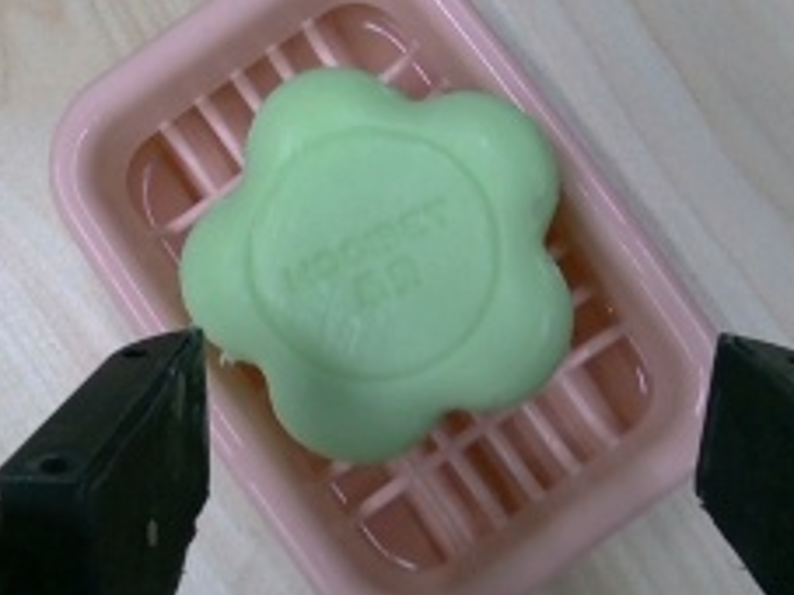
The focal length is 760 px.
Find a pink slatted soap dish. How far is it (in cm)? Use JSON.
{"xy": [166, 75], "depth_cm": 14.2}
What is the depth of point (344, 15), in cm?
15.3
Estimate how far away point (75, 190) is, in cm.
14.0
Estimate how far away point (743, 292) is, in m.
0.16
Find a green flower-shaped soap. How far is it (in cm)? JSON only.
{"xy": [379, 260], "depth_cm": 11.6}
